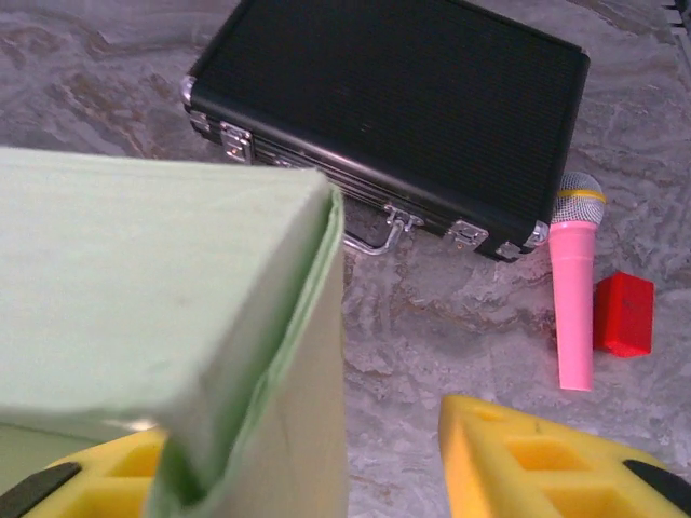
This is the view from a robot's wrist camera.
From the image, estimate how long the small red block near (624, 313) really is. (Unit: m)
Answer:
About 0.066 m
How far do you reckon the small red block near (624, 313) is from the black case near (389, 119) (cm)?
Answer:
About 23.6 cm
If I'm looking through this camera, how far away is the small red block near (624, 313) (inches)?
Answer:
About 12.8 in
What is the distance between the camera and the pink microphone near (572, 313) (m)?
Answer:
About 0.326 m
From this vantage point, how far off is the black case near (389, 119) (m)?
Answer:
About 0.319 m
